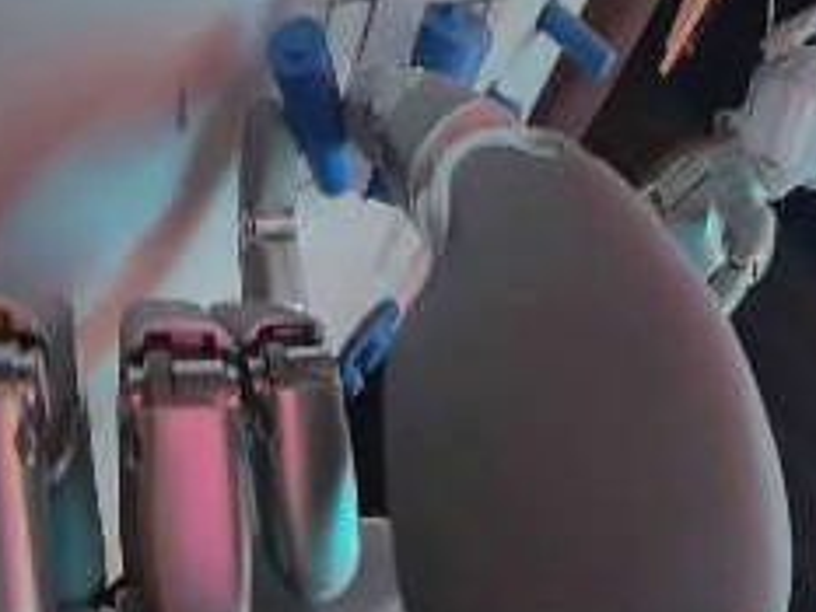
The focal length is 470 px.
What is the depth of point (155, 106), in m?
0.11
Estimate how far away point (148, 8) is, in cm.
9.0
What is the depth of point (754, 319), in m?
1.46
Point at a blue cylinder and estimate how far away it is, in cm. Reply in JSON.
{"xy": [569, 29], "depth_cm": 22.1}
